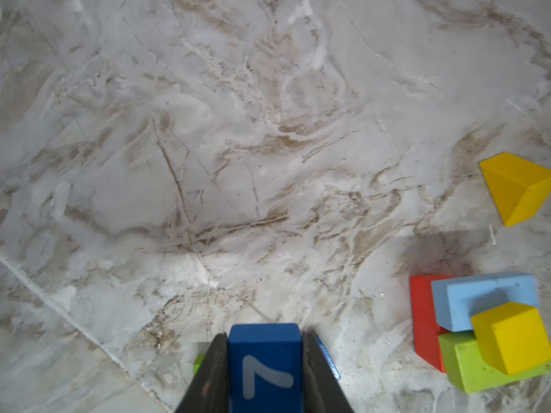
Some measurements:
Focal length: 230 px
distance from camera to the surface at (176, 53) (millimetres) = 208
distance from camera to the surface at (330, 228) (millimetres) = 199
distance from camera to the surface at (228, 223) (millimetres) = 194
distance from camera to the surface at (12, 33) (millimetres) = 200
